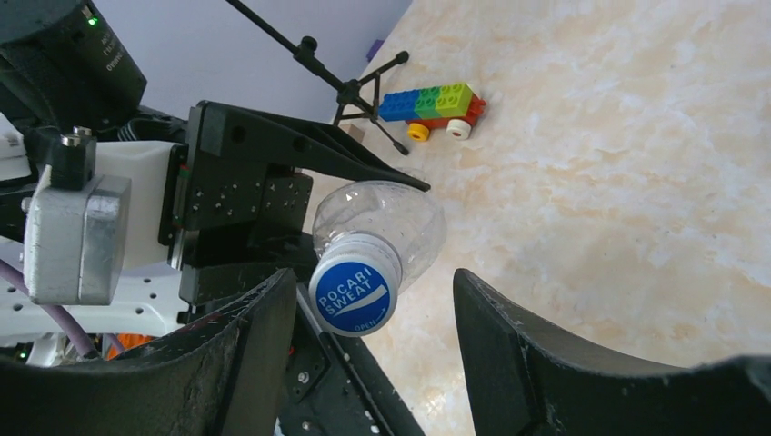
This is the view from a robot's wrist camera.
[request] In the camera's frame, with x right, y down, z forward, what is the (x, y, z) position of the toy brick car in mm?
[reply] [54, -131, 458]
